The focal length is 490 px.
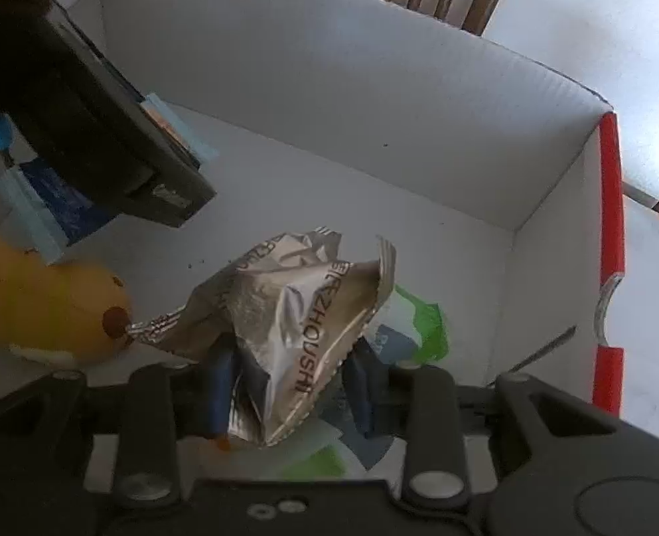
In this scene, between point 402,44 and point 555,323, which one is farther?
point 402,44

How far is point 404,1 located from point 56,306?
0.878 m

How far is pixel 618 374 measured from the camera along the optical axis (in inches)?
5.29

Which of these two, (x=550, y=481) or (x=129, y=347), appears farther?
(x=129, y=347)

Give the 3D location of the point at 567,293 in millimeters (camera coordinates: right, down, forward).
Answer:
(97, 12, 186)

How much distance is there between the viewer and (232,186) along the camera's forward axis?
0.270m

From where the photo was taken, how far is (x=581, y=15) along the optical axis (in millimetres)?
779

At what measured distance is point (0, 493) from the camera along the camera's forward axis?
4.9cm

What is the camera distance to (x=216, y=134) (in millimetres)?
284

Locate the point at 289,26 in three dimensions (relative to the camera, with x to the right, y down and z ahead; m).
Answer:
(-0.018, -0.117, 0.221)

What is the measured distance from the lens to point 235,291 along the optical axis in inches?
5.35

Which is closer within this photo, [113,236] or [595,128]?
[595,128]

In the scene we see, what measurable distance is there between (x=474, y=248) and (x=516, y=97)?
0.309 ft

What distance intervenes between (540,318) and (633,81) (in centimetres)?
93.6

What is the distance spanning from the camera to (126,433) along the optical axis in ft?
0.230

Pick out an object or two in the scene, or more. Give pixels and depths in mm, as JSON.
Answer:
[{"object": "gold wrapper", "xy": [298, 313], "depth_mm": 134}, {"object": "yellow toy", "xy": [39, 299], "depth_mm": 171}]

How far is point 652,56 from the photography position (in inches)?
30.65

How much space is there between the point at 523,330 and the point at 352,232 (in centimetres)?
10.5
